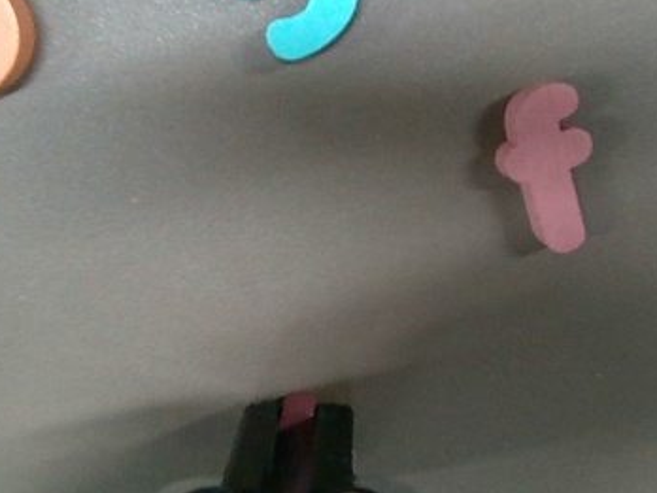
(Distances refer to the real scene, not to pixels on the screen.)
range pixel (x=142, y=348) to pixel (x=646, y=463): 0.11 metres
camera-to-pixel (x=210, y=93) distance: 0.14 metres
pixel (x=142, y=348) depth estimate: 0.16 metres
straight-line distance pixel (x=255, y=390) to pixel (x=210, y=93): 0.06 metres
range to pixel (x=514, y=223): 0.15 metres
